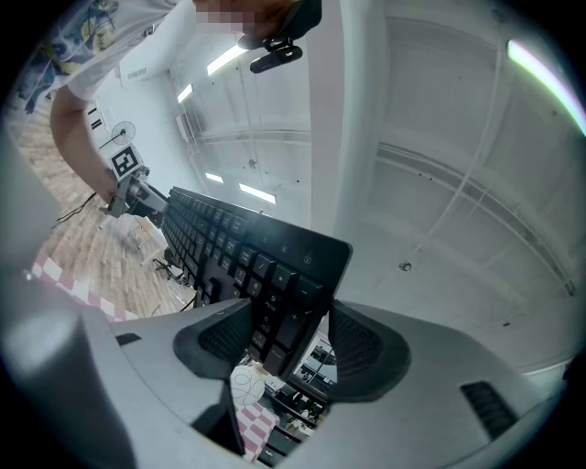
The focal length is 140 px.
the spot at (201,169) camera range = 4.79 m
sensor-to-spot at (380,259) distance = 2.76 m
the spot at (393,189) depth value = 1.83 m
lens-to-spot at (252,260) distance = 0.11 m
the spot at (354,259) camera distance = 3.26 m
